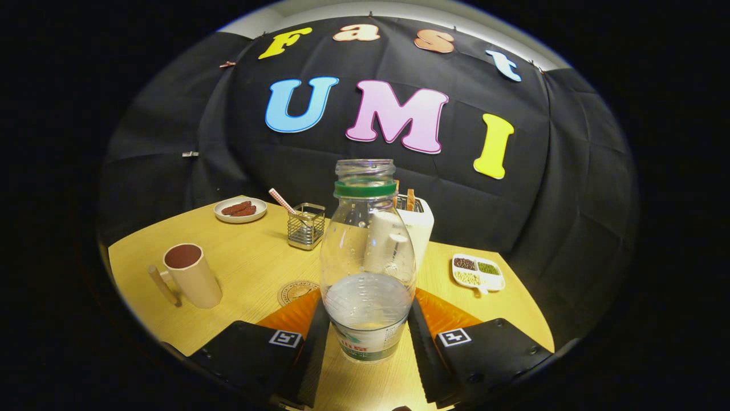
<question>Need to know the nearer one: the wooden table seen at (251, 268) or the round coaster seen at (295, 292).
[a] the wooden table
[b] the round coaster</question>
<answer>b</answer>
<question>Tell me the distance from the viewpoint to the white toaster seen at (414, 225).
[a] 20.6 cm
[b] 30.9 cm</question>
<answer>b</answer>
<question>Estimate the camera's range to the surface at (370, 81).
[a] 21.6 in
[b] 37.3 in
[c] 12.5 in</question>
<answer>a</answer>
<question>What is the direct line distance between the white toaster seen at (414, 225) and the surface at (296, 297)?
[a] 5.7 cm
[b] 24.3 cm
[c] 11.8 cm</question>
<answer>b</answer>
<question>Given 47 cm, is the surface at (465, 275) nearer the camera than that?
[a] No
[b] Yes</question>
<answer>b</answer>
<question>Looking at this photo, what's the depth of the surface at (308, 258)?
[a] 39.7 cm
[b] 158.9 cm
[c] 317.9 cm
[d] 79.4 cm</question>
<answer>a</answer>
